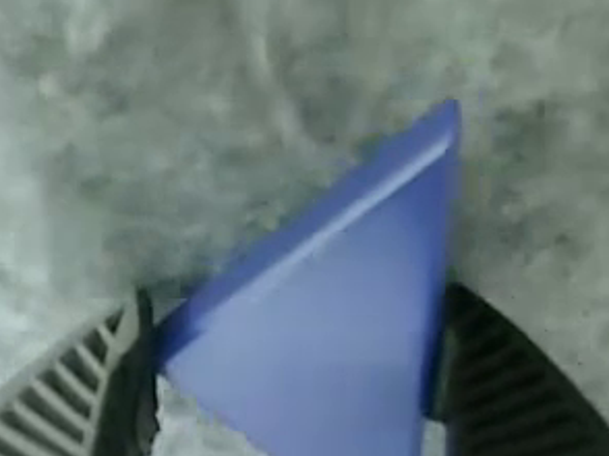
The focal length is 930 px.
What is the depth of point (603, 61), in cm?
10.7
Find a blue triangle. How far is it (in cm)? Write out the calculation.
Location: (305, 345)
Edge pixels: (197, 292), (437, 326)
Size in the image = √((437 - 197)² + (326 - 292)²) = 242 px
Physical size ≈ 3.0 cm
Distance from the camera = focal length · physical size / size in the image = 930 · 3.0 / 242 = 11.5 cm
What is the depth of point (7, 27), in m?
0.10
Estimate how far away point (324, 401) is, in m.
0.12
